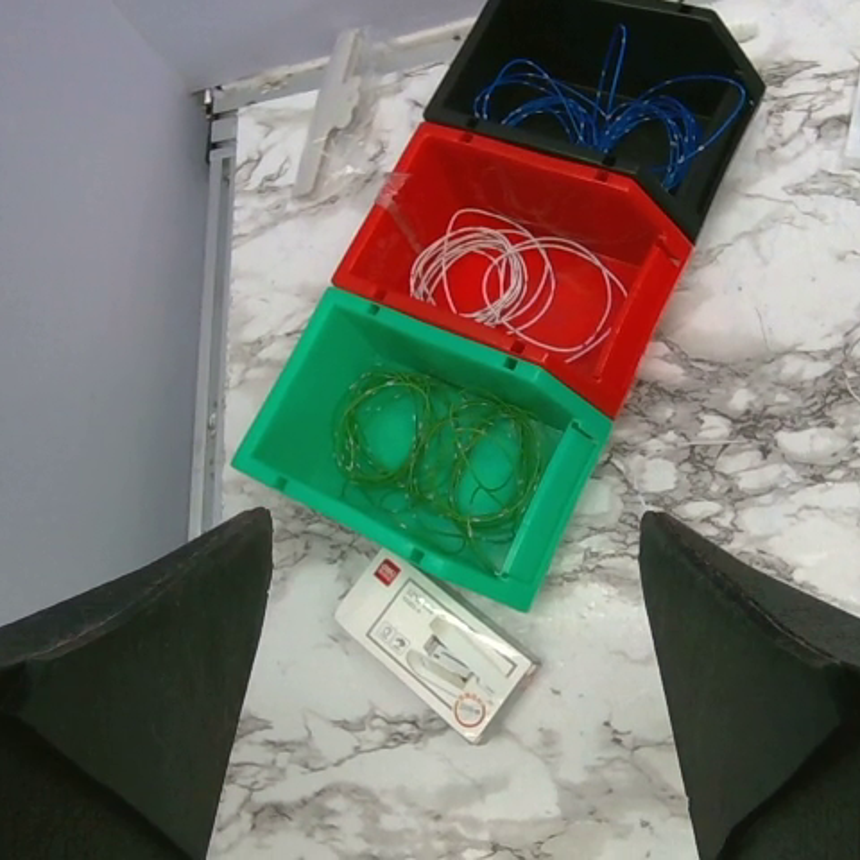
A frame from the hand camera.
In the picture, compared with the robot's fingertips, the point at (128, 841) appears lower.
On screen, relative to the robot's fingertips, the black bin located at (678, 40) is higher.
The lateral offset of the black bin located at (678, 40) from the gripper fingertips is 5.0 inches right.
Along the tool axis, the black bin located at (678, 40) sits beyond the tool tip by 15.2 inches.
